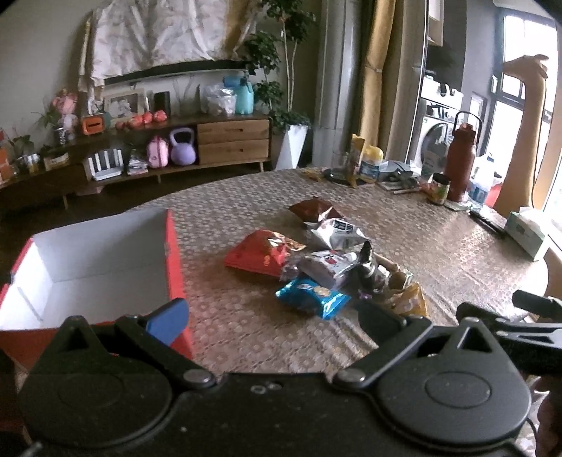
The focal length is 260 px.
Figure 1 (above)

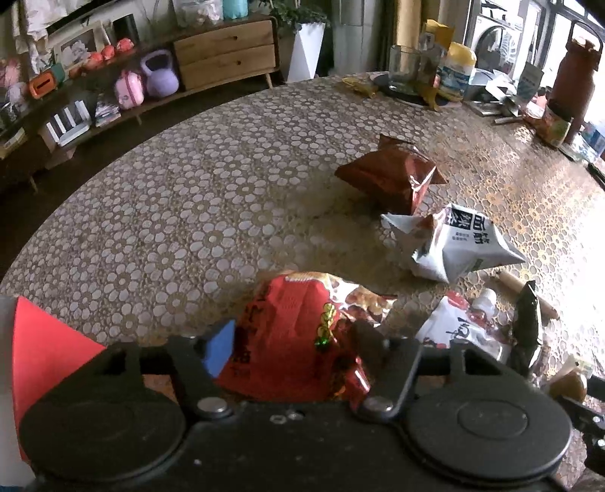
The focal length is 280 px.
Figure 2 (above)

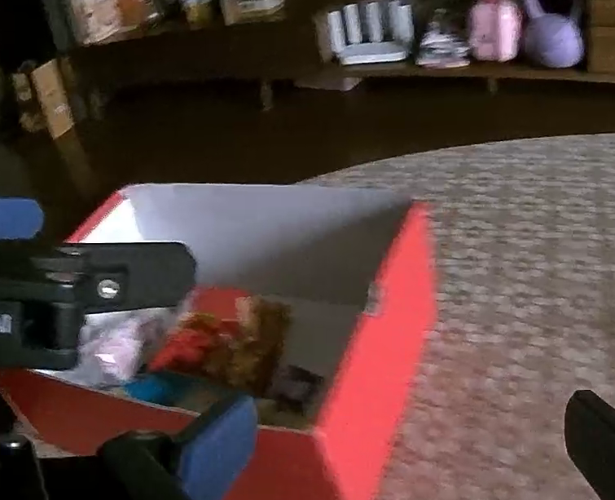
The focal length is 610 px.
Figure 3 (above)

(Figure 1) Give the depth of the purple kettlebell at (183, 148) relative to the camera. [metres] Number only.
1.61
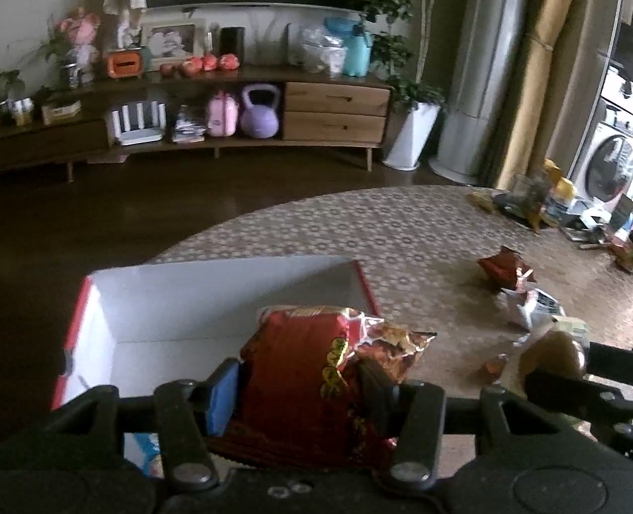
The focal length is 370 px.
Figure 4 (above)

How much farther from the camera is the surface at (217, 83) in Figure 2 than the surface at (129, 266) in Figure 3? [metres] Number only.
1.05
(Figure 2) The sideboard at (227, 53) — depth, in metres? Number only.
1.10
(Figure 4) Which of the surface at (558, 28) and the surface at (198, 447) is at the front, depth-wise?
surface at (198, 447)
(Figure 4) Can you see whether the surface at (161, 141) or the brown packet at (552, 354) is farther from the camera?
surface at (161, 141)
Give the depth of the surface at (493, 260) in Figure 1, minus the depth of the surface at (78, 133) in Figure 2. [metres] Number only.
-0.62
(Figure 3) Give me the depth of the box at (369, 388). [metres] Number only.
0.34
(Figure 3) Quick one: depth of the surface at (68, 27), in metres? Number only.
2.32
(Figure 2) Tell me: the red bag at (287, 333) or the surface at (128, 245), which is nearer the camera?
red bag at (287, 333)
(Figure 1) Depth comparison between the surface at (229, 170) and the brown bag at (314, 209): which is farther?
surface at (229, 170)
